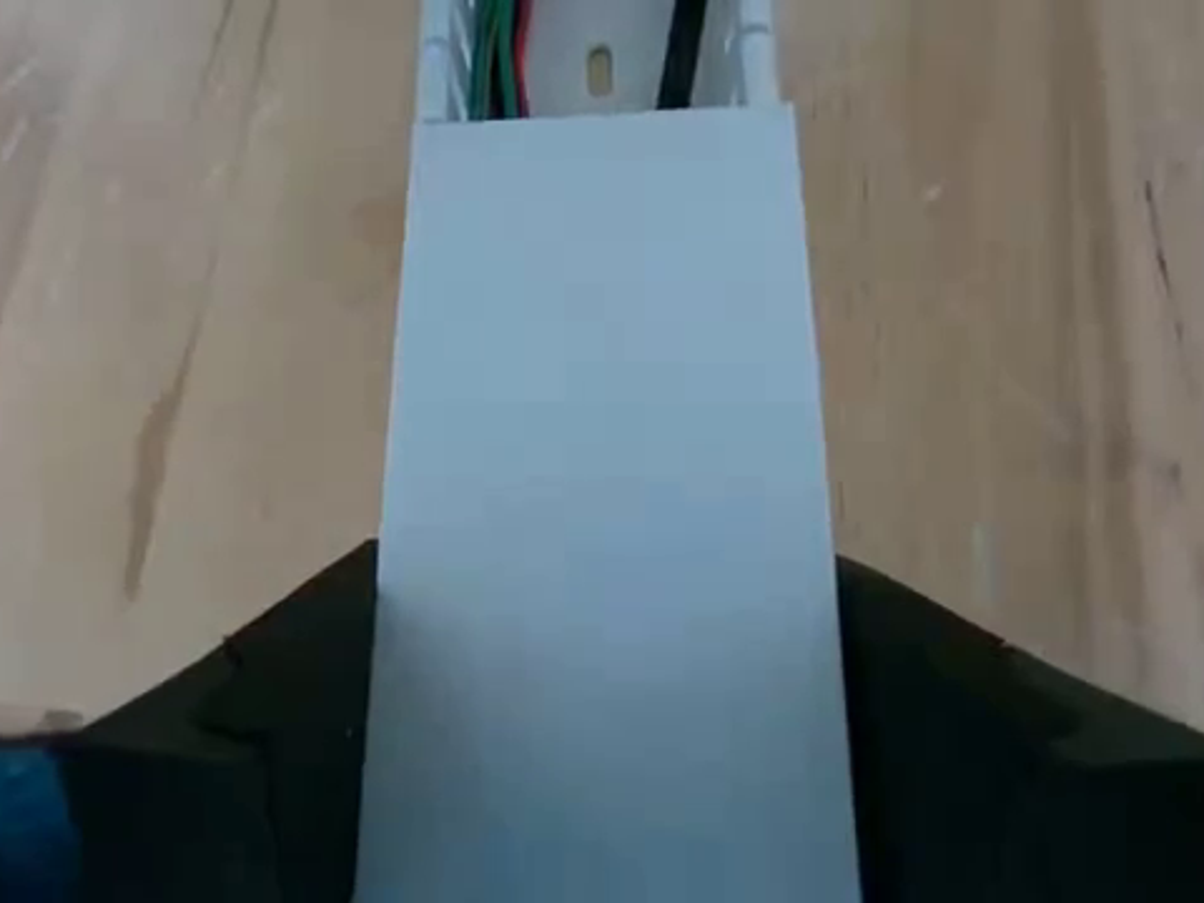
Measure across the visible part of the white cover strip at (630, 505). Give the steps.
Actual size ≈ 4.6 cm
Edges: (385, 505), (826, 505)
Apparent size = 826 − 385 = 441 px
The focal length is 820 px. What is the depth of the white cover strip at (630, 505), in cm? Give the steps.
Distance = focal length × actual size ÷ apparent size = 820 × 4.6 ÷ 441 = 8.6 cm
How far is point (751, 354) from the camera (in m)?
0.089
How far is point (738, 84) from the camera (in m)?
0.105
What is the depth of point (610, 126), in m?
0.101
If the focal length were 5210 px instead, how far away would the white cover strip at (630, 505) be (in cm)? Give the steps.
Distance = focal length × actual size ÷ apparent size = 5210 × 4.6 ÷ 441 = 54.3 cm
